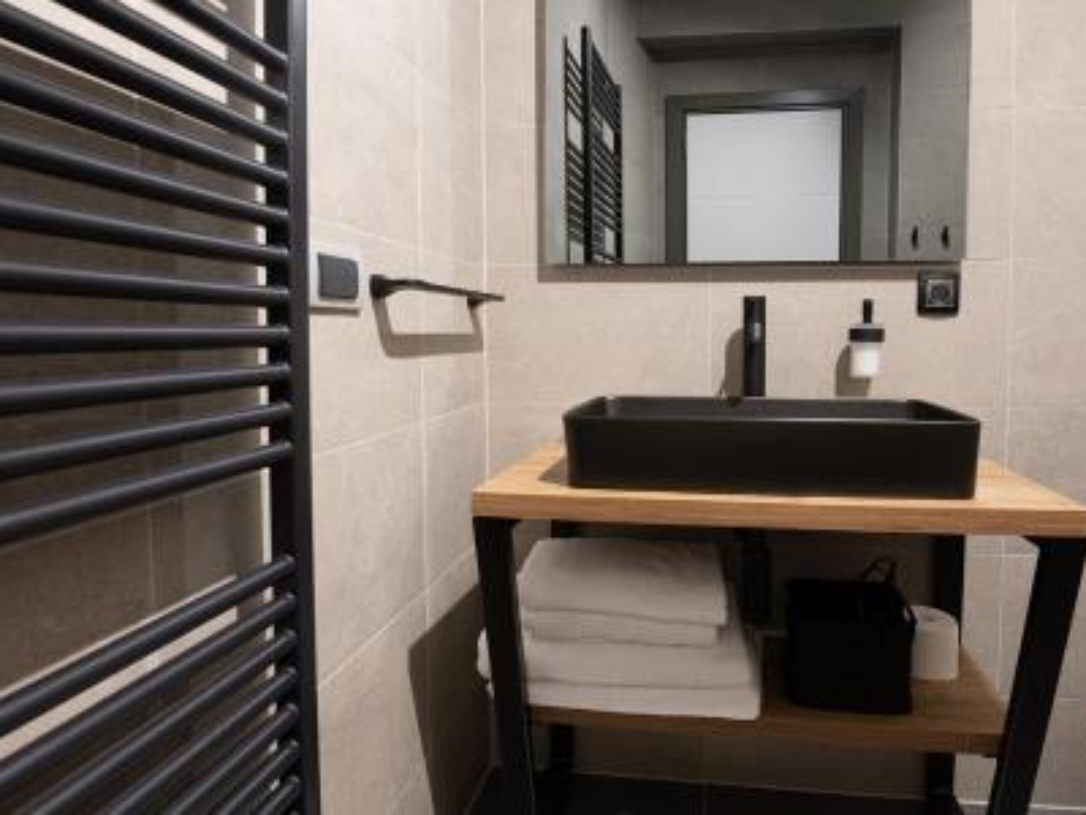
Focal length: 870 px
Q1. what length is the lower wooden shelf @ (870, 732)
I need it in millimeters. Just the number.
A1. 619

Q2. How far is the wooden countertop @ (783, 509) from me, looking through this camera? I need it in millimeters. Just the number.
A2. 1036

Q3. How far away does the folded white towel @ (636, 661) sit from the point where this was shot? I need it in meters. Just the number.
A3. 1.168

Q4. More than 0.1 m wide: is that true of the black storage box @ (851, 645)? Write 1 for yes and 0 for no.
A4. 1

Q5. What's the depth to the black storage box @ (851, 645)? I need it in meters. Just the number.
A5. 1.192

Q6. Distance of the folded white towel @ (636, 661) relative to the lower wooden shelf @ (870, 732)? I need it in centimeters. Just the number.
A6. 32.5

